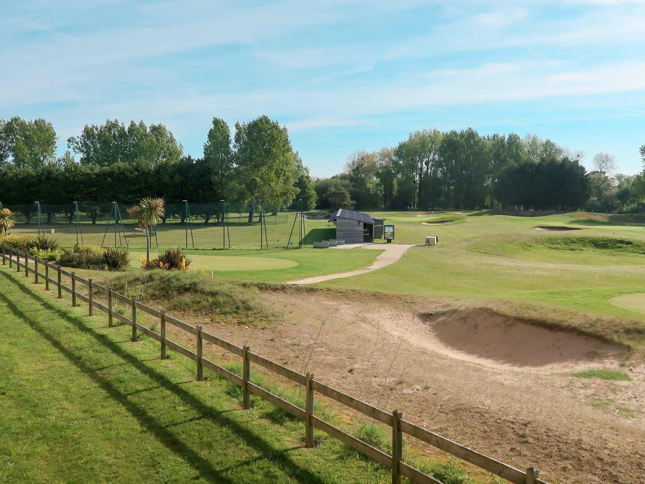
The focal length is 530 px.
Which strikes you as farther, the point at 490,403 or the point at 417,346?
the point at 417,346

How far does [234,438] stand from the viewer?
284 inches

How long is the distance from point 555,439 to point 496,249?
1225 inches

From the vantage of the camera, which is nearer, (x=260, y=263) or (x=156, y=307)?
(x=156, y=307)

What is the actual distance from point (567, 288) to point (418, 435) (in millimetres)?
19169

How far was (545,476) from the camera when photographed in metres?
7.55

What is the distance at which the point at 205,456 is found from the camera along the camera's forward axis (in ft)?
22.2

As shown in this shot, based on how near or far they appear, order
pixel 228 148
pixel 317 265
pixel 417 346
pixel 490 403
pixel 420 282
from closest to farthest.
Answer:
pixel 490 403 < pixel 417 346 < pixel 420 282 < pixel 317 265 < pixel 228 148

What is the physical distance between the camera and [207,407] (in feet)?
27.2

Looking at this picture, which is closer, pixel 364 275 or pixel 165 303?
pixel 165 303

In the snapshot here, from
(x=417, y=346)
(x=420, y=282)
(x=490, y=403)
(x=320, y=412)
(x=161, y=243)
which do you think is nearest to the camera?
(x=320, y=412)

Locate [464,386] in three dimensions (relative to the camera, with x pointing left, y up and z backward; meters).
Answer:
(-2.98, -3.04, -11.25)

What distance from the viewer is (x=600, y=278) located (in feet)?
82.0

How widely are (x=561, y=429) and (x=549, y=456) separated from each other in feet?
3.30

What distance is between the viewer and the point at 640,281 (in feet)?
78.9

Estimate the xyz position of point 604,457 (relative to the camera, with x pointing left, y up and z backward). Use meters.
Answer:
(-4.20, -3.20, -7.97)

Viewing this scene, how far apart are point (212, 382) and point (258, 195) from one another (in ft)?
219

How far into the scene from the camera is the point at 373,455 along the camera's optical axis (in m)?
6.13

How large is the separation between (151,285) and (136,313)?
3.78 metres

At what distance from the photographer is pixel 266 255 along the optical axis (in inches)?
1375

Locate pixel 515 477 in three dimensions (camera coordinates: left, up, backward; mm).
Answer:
(-1727, -2105, -4796)

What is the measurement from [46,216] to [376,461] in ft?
156

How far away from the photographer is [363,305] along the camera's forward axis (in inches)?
755
